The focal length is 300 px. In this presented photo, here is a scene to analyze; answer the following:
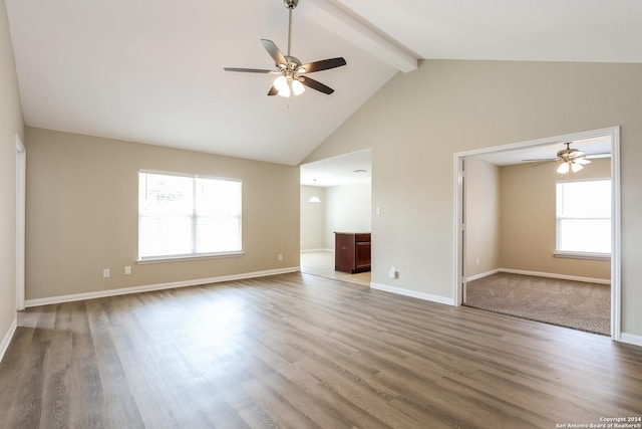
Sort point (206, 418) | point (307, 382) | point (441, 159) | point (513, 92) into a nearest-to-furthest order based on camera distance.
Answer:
point (206, 418)
point (307, 382)
point (513, 92)
point (441, 159)

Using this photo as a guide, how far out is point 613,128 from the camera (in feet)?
9.95

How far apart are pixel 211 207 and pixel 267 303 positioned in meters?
2.58

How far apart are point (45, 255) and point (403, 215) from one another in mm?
5392

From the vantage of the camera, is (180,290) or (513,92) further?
(180,290)

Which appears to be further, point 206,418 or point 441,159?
point 441,159

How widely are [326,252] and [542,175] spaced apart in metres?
6.88

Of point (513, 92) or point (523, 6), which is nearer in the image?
point (523, 6)

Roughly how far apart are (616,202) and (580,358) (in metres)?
1.59

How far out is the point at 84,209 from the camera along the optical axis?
4625mm

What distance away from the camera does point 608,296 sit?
189 inches

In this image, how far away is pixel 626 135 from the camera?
2979 millimetres

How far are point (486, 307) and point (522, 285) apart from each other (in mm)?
2128

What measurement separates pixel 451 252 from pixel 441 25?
9.36 feet

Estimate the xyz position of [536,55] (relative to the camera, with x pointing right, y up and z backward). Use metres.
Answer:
(2.42, 1.79, -3.38)

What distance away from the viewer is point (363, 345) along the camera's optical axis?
292 cm

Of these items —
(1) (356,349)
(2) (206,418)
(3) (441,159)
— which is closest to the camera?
(2) (206,418)

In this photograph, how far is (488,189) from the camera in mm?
6797

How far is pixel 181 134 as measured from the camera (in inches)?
201

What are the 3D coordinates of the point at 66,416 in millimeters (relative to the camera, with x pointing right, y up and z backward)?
(-1594, -1264, -1880)

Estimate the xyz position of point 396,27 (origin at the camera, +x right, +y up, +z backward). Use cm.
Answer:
(88, 218, -350)

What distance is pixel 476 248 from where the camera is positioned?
641 cm

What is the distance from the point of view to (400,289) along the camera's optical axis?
16.1 feet
